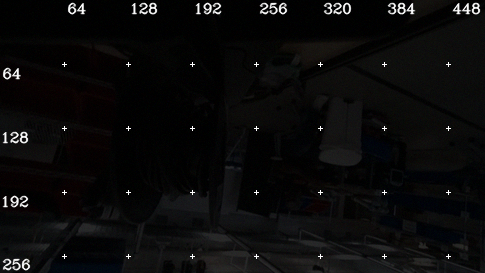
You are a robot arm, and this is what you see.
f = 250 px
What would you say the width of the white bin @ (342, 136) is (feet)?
1.3 ft.
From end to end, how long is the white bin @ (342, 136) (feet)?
2.4 ft.
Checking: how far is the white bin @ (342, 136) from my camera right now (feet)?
8.8 ft.
